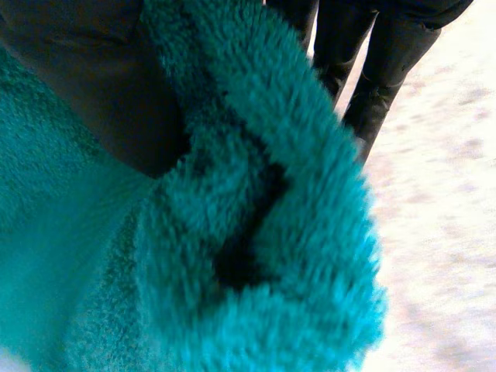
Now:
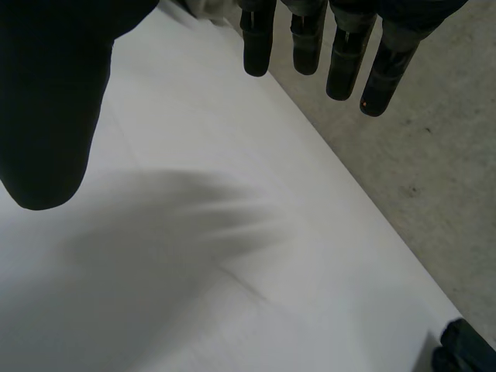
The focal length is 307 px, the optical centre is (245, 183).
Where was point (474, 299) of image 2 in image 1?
out of view
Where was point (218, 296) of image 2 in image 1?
out of view
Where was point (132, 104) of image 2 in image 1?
out of view
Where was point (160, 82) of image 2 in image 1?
out of view
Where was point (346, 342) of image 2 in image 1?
out of view
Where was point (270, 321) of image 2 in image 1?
out of view
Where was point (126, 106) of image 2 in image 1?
out of view
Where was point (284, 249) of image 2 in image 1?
out of view
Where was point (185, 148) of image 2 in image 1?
out of view
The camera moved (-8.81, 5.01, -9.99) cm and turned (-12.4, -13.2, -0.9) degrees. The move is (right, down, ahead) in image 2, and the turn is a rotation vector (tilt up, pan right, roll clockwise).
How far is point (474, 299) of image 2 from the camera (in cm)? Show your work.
In image 1: out of view, so can't triangulate
Depth by eye ≈ 53.8 cm
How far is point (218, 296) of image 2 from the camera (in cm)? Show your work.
In image 1: out of view, so can't triangulate
Depth by eye ≈ 18.4 cm
